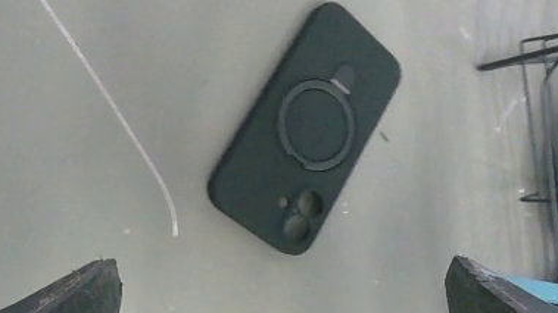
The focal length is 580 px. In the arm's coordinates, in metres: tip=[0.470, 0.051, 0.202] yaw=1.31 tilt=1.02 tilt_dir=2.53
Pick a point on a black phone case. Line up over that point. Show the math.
Black phone case: at (280, 174)
Spot straight below the gripper: (120, 255)
Offset right in the picture ≈ 0.089 m
Offset up in the picture ≈ 0.047 m
Picture right, in the arm's axes = (cos(yaw), sin(yaw)) = (cos(1.31), sin(1.31)) = (0.258, 0.966)
Picture up, in the arm's axes = (-sin(yaw), cos(yaw)) = (-0.966, 0.258)
Move = offset right * picture right + offset up * picture up = 0.089 * (0.258, 0.966) + 0.047 * (-0.966, 0.258) = (-0.022, 0.098) m
Goal = tip + move = (0.470, 0.051) + (-0.022, 0.098) = (0.448, 0.149) m
Length of the move = sqrt((-0.022)^2 + 0.098^2) = 0.100 m
Lined up before moving (within 0.02 m)? 0.100 >= 0.02, so no
